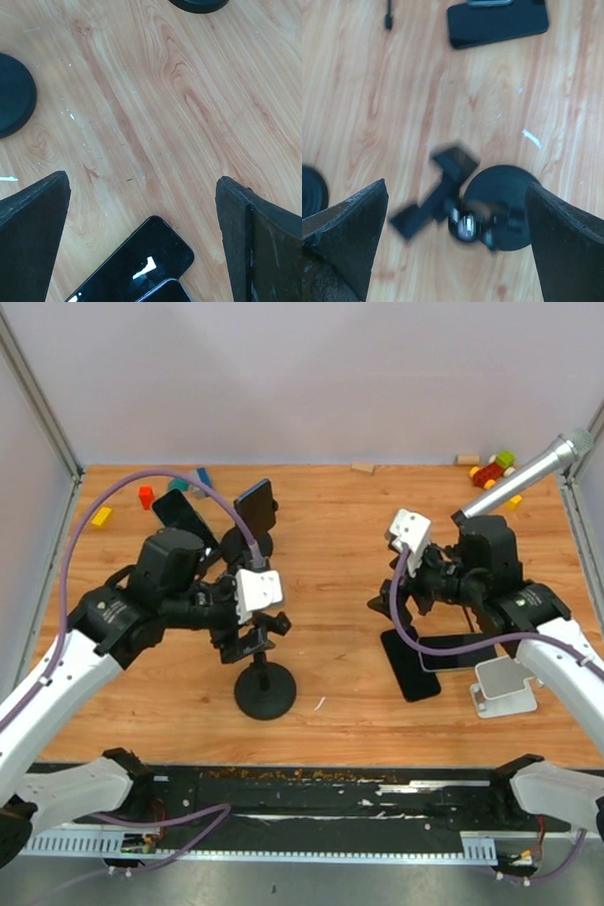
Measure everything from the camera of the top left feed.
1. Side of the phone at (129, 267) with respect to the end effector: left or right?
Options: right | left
left
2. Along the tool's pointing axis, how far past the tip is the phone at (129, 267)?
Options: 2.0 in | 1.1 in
1.1 in
